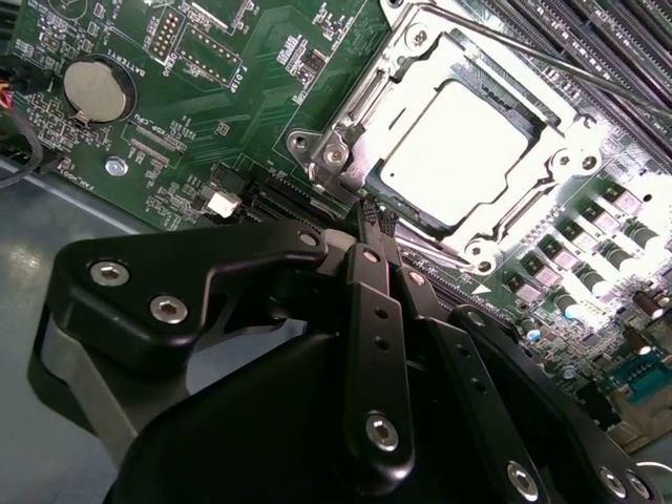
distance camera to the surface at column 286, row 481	6 cm.
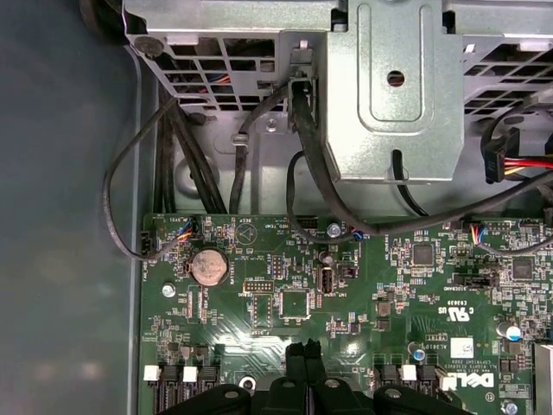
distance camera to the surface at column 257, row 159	21 cm.
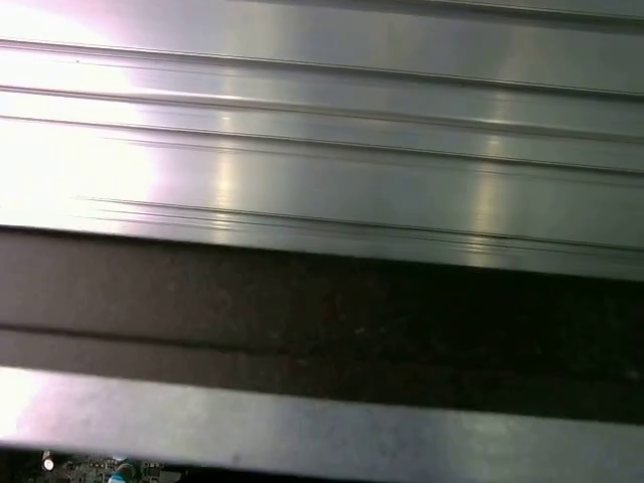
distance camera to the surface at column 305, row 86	20 cm.
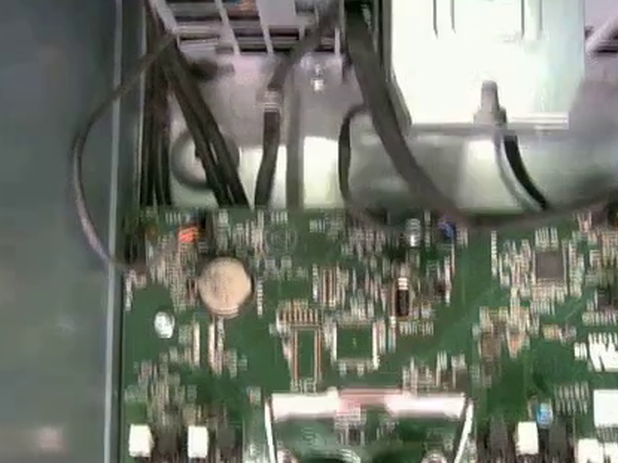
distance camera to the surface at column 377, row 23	17 cm.
